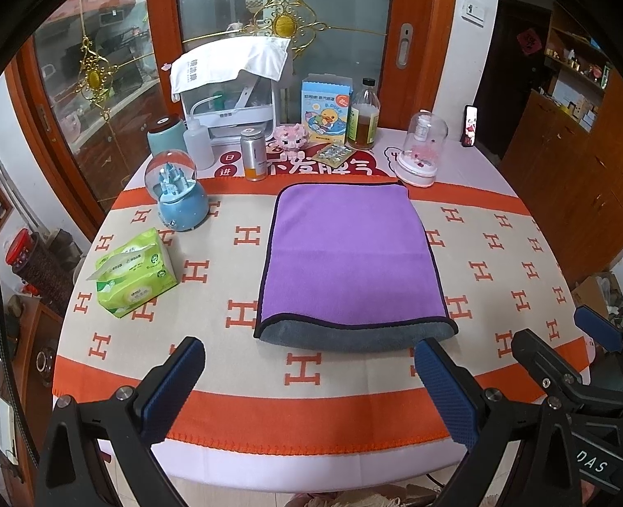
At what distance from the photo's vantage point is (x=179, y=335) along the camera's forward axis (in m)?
0.33

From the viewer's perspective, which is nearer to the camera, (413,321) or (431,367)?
(431,367)

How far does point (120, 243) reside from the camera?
16.79 inches

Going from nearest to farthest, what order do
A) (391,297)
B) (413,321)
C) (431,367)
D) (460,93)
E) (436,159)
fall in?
(431,367)
(413,321)
(391,297)
(436,159)
(460,93)

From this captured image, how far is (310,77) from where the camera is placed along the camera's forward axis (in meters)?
0.53

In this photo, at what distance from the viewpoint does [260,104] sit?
22.24 inches

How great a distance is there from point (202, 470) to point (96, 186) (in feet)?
4.63

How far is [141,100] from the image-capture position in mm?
1362

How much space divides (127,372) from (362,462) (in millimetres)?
360

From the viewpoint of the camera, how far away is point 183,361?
0.09 metres

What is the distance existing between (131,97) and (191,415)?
206.1cm

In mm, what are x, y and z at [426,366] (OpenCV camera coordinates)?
(52, 50, 97)

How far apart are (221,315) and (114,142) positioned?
1635 millimetres

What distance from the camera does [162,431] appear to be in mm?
62

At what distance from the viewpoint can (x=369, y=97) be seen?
0.53 meters

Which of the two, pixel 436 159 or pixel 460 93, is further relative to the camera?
pixel 460 93

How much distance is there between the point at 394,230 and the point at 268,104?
1.432 feet

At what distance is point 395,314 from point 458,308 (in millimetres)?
122

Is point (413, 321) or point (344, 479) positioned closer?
point (344, 479)

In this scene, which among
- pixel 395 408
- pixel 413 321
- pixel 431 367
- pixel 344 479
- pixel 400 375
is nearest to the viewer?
pixel 431 367

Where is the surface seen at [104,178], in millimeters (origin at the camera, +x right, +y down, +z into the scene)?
(-1253, -483, 1109)

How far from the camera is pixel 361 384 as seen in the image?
29.7 centimetres

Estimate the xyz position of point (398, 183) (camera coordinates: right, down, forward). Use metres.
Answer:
(0.193, -0.156, 0.525)
